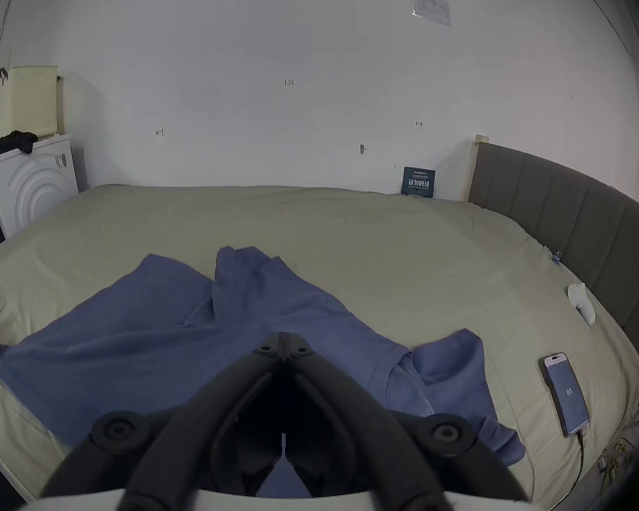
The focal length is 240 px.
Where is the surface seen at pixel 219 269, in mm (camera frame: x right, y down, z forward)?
(-170, 27, 382)

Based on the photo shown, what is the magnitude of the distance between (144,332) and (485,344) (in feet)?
1.703

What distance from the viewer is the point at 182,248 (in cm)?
47.8

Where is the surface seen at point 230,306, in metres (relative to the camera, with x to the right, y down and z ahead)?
(-0.132, 0.079, 0.339)

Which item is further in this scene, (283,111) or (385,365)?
(283,111)

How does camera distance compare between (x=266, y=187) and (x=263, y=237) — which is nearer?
(x=263, y=237)

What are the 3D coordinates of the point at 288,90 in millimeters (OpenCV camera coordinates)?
(-116, -700, 845)

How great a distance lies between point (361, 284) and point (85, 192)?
1.374 meters

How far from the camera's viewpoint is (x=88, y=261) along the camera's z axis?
0.369m

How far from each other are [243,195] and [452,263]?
724mm

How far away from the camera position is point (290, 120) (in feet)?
2.997

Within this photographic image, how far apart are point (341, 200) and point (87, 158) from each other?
1.498 metres

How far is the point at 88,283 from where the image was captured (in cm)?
31.7

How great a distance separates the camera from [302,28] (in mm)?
695

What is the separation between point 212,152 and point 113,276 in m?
0.808

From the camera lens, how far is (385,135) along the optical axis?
973mm

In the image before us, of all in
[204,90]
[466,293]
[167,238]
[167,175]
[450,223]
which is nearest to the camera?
[466,293]

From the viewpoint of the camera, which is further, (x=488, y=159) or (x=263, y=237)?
(x=488, y=159)

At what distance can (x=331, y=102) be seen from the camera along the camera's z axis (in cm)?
88.6

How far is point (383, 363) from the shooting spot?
277mm

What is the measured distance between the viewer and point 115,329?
0.820 feet

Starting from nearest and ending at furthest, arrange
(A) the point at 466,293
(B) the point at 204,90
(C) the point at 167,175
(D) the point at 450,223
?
(A) the point at 466,293
(D) the point at 450,223
(B) the point at 204,90
(C) the point at 167,175

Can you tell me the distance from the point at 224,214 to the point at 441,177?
1045mm
